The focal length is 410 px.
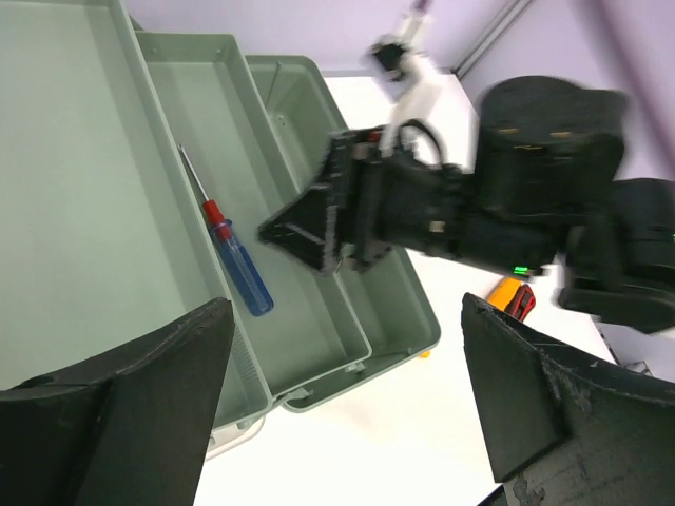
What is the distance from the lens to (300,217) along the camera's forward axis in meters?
0.305

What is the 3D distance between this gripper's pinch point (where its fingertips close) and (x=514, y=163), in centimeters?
11.1

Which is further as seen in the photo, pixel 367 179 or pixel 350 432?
pixel 350 432

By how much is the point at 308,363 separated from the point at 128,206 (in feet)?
0.680

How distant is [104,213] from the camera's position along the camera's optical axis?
0.981 feet

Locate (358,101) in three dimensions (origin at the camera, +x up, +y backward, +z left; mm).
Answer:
(275, -744, -27)

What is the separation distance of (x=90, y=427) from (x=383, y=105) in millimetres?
772

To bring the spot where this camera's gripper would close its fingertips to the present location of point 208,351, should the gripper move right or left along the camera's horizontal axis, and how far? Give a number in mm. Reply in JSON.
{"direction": "left", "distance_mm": 41}

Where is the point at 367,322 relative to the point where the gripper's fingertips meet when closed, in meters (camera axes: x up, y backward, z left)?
(-0.075, -0.420, -0.033)

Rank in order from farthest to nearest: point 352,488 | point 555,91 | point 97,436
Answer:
point 352,488 > point 555,91 > point 97,436

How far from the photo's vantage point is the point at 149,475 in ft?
0.286

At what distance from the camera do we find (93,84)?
0.332 m

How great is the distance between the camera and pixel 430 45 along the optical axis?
2.699 ft

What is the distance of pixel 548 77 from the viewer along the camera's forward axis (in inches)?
7.98

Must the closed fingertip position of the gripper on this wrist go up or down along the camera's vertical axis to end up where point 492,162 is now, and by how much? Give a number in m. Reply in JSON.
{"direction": "up", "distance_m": 0.064}

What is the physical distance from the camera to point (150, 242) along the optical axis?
0.305 meters

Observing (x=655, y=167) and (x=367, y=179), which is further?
(x=655, y=167)

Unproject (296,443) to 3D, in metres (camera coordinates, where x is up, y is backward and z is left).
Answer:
(-0.220, -0.475, 0.053)

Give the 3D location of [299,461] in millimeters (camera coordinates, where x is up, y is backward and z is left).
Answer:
(-238, -469, 50)

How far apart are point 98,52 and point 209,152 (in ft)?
0.413

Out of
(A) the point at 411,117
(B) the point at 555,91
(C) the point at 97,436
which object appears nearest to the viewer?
(C) the point at 97,436

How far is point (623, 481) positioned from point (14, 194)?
35.3cm

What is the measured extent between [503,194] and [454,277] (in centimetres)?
48.3

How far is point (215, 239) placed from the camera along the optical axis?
38.6cm

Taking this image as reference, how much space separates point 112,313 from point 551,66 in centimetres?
87.0

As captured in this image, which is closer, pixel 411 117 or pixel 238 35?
pixel 411 117

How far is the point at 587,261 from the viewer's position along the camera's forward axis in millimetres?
220
